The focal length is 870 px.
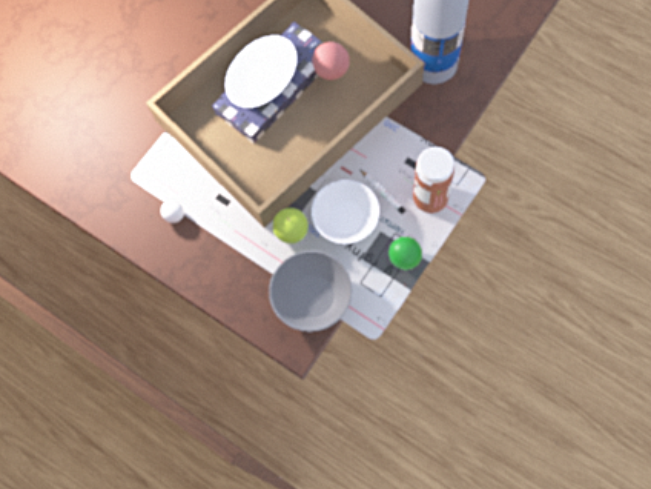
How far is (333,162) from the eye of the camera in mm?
1551

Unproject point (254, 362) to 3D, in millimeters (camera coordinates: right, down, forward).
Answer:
(-191, 313, 2334)

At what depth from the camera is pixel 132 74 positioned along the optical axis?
1.644 metres

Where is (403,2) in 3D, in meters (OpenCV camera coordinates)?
(0.149, -0.465, 1.661)

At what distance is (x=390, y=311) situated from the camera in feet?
4.824

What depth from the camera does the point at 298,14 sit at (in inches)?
65.41

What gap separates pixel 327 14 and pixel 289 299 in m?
0.566

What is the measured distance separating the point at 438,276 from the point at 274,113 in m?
0.968

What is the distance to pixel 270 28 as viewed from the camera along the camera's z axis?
1.655m

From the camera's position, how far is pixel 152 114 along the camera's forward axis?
1.576m

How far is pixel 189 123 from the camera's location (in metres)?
1.600

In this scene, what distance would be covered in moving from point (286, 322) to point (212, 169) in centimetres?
29.6

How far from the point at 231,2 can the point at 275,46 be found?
0.633ft

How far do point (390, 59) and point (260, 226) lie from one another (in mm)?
399

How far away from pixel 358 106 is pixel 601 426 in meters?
1.149

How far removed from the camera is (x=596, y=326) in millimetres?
2315

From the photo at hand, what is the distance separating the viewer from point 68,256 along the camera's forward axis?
8.068 feet

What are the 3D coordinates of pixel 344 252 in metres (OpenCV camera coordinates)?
(0.033, 0.015, 1.507)
